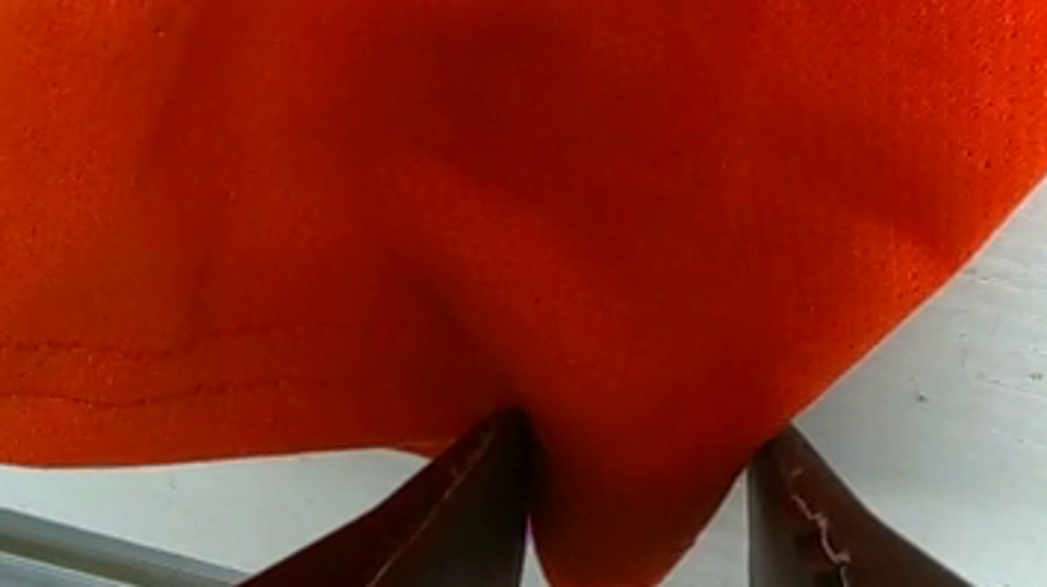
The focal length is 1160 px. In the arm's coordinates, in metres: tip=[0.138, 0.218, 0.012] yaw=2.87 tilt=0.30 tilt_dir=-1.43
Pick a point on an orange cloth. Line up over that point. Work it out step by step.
Orange cloth: at (626, 535)
Spot straight below the gripper: (636, 444)
Error right in the image ≈ -0.001 m
Error up in the image ≈ -0.011 m
Image right, in the arm's axes = (cos(yaw), sin(yaw)) = (cos(2.87), sin(2.87)) = (-0.963, 0.268)
Image up, in the arm's axes = (-sin(yaw), cos(yaw)) = (-0.268, -0.963)
Move = error right × image right + error up × image up = -0.001 × (-0.963, 0.268) + (-0.011) × (-0.268, -0.963) = (0.004, 0.010) m
New position = tip + move = (0.138, 0.218) + (0.004, 0.010) = (0.142, 0.228) m
Length of the move = √(0.004² + 0.010²) = 0.011 m
Lined up to begin with (within 0.02 m)? 0.011 < 0.02, so yes
